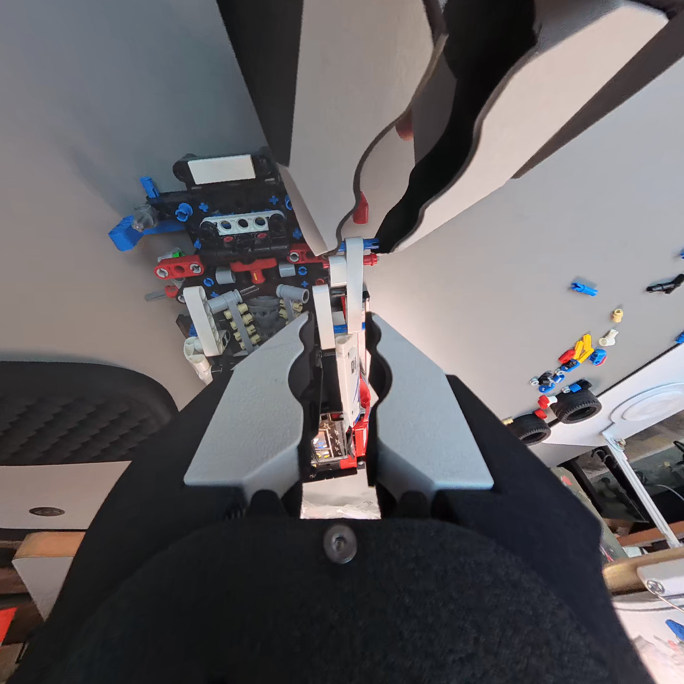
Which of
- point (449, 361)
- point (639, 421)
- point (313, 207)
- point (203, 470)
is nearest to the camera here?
point (203, 470)

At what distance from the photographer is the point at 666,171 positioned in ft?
0.530

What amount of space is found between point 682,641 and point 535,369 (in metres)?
0.276

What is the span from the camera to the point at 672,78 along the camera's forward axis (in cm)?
13.2

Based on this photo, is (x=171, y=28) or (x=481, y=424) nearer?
(x=481, y=424)

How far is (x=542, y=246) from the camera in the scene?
0.186m

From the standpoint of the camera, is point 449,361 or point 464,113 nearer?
point 464,113

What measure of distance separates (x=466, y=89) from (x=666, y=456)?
418.3cm

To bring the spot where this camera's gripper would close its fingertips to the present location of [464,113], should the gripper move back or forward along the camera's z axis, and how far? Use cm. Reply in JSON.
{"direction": "back", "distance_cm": 7.9}

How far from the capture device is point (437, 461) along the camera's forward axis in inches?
2.65

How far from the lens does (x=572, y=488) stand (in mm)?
482

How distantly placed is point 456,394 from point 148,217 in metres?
0.143

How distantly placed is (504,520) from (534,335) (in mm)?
238

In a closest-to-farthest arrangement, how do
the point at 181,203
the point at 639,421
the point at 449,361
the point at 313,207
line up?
the point at 313,207, the point at 181,203, the point at 449,361, the point at 639,421

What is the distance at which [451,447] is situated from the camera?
0.231 ft

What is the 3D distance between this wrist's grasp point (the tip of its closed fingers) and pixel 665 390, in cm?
41.8

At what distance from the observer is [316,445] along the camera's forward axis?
0.201m

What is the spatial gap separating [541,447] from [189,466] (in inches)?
20.25

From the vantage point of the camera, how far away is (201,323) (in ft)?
0.489

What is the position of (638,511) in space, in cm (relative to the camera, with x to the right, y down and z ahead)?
(132.8, 75.9, 128.3)

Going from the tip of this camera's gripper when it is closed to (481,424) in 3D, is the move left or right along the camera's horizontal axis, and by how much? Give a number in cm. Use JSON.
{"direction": "right", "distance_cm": 3.7}

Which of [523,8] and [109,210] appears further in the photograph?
[109,210]

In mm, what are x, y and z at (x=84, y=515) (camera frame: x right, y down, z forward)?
(-363, 245, 404)

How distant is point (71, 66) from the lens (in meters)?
0.108

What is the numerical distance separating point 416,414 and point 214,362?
126 millimetres

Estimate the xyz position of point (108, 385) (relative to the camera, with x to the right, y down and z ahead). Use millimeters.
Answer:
(-170, 32, 209)

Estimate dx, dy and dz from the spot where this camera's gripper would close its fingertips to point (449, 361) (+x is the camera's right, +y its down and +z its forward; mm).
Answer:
(97, 32, 107)
